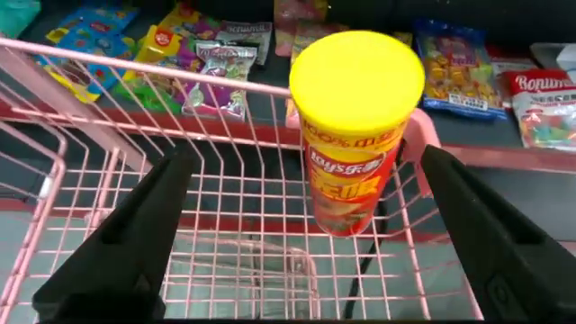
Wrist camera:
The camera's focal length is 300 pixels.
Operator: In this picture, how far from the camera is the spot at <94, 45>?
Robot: ~20 inches
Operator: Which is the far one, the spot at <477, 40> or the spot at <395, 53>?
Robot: The spot at <477, 40>
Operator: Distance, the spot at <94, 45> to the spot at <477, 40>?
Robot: ~29 inches
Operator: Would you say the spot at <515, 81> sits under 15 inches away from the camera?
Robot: No
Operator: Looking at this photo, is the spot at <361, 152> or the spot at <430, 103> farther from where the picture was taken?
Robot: The spot at <430, 103>
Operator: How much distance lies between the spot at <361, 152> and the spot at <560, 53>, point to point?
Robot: ~27 inches
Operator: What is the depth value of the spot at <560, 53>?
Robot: ~23 inches
